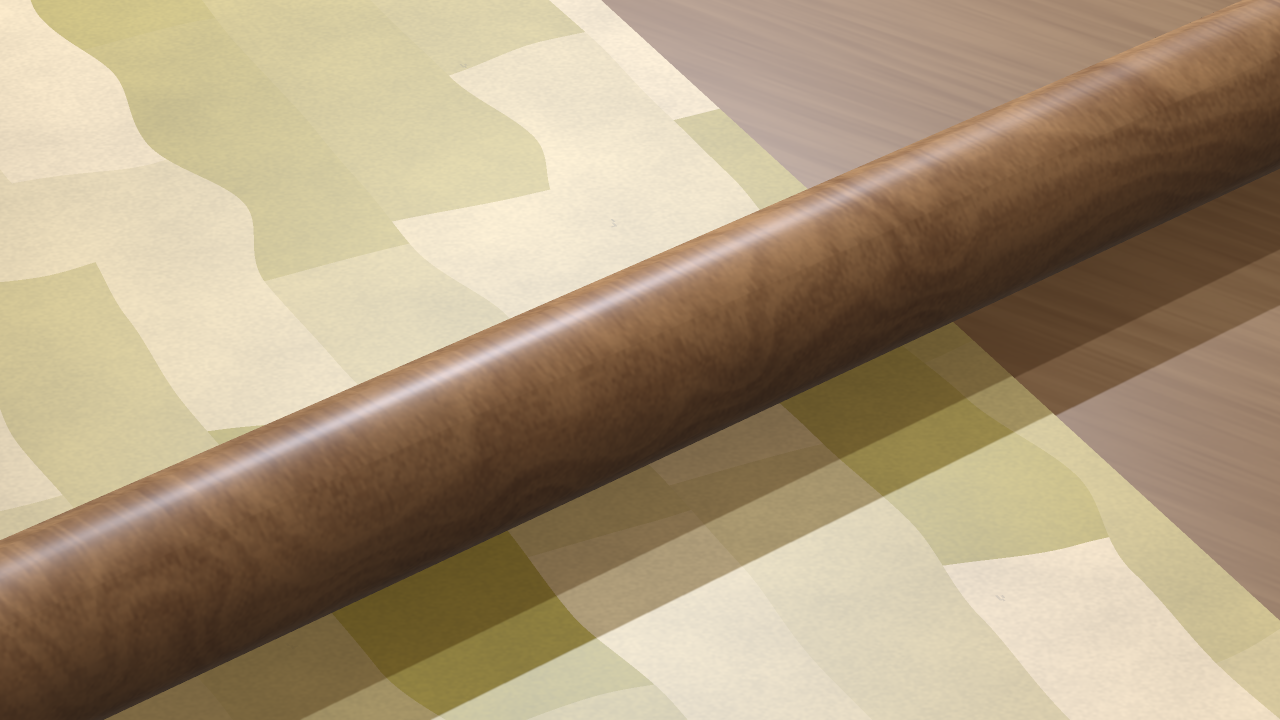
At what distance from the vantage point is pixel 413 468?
0.573 meters

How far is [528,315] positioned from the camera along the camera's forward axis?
0.598 meters

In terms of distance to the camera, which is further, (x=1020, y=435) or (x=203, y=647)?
(x=1020, y=435)

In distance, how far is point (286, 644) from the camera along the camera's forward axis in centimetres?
57.6

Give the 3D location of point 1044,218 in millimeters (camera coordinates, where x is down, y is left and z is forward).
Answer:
(-20, -56, 636)

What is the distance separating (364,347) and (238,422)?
0.084ft

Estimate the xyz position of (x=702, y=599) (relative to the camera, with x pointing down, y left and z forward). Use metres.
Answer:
(0.031, -0.008, 0.585)

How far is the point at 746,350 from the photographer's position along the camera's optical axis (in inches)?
23.78

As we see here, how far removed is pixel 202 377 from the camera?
63.1 cm

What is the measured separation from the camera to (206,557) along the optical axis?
21.83 inches

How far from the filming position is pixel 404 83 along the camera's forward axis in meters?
0.706

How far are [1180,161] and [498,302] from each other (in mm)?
99

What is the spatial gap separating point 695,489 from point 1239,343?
0.086m

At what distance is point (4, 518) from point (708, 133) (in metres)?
0.142

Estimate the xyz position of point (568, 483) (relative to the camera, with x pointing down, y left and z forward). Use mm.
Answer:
(16, 9, 590)

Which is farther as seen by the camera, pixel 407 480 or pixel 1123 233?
pixel 1123 233

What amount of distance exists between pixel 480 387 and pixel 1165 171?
0.395 ft

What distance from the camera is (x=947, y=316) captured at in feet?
2.071

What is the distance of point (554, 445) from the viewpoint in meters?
0.585

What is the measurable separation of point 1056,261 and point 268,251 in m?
0.114

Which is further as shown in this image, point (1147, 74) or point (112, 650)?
point (1147, 74)
